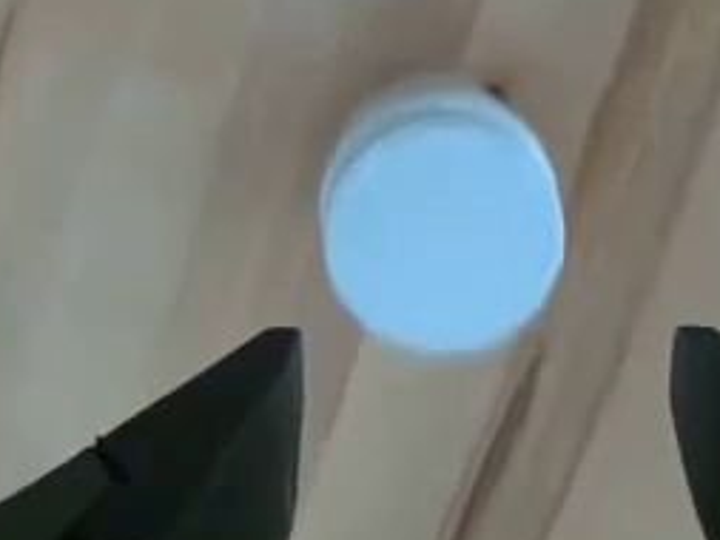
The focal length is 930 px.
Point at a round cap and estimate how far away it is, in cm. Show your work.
Location: (442, 191)
Edges: (437, 109), (448, 353)
Span in pixels = √((448 − 437)² + (353 − 109)²) = 244 px
Physical span ≈ 3.5 cm
Depth = focal length × physical span / span in pixels = 930 × 3.5 / 244 = 13.3 cm
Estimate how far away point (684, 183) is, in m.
0.205
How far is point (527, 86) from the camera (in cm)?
19.9
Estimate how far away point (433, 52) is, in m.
0.197
